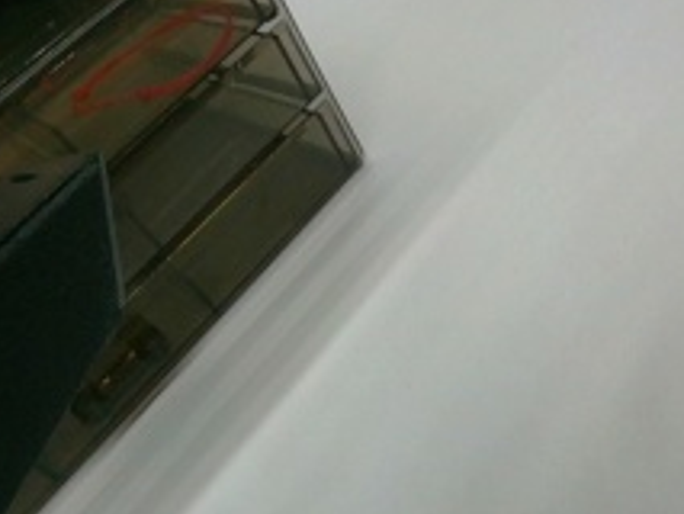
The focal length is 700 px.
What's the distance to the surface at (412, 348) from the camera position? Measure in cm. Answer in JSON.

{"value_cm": 21.0}

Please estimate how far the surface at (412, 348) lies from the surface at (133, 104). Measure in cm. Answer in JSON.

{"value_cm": 10.8}

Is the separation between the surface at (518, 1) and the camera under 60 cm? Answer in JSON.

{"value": true}

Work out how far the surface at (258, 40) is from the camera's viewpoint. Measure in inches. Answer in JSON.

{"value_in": 8.7}

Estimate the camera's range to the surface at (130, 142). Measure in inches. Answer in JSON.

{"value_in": 8.1}

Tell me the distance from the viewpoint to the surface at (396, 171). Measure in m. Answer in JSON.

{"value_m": 0.264}

